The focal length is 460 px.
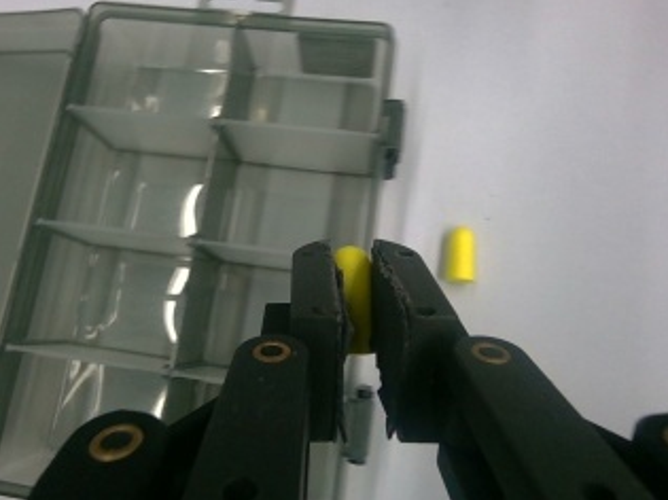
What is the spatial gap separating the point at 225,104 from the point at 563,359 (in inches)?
7.07

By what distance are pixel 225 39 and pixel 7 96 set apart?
0.389 feet

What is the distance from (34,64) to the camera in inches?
8.69

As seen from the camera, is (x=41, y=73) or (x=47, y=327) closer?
(x=47, y=327)

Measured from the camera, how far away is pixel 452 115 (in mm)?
224

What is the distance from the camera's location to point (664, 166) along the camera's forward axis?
218 millimetres

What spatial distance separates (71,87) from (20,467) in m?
0.151

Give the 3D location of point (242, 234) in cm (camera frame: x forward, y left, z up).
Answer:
(21.1, 4.2, 0.7)

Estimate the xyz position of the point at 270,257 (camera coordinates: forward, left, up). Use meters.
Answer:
(0.180, 0.025, -0.003)

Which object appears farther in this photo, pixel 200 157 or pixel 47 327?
pixel 200 157

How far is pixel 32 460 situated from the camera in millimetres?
172

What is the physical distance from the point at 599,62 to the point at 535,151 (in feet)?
0.187

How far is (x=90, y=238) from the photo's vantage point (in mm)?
191

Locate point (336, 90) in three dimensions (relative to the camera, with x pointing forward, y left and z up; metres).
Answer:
(0.225, -0.001, 0.078)

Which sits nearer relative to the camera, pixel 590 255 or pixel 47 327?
pixel 47 327

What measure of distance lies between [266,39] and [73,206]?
0.113 m

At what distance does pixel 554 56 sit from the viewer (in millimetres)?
229

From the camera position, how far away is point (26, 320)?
17.2 cm

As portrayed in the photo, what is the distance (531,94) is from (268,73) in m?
0.128

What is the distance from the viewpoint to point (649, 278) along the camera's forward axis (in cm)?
20.9

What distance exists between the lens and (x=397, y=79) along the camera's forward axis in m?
0.228
